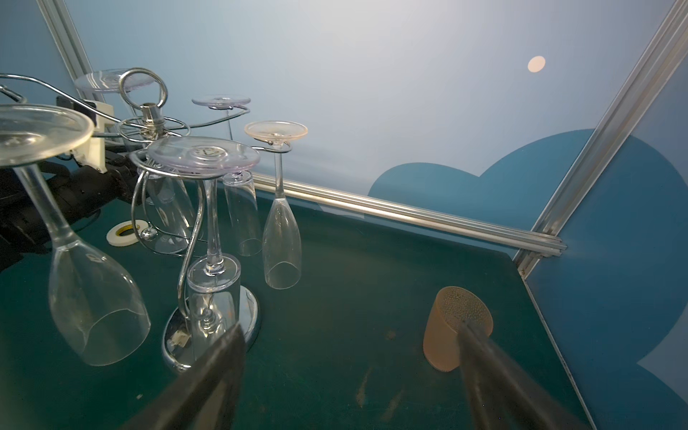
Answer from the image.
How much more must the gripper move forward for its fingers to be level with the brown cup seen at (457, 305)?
about 203 millimetres

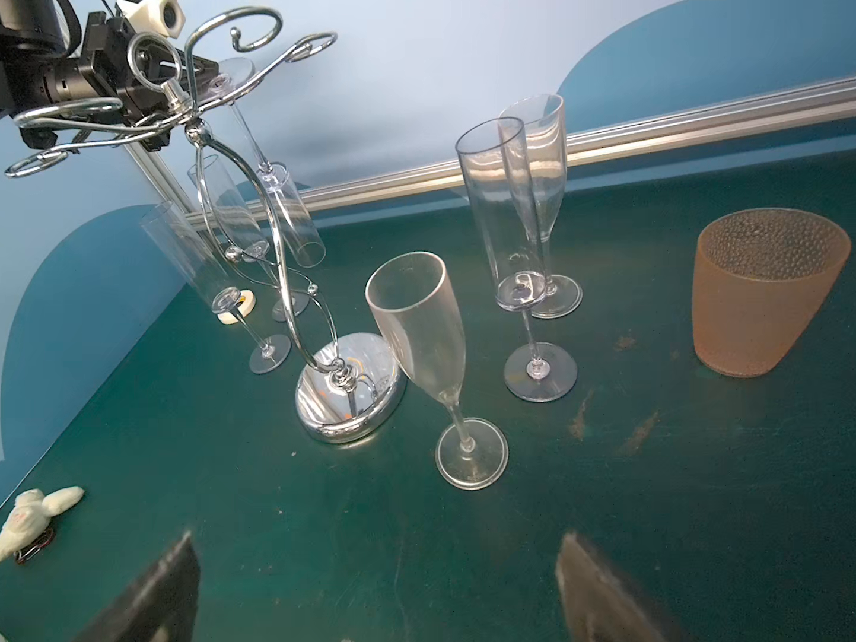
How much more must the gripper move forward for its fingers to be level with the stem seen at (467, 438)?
about 236 millimetres

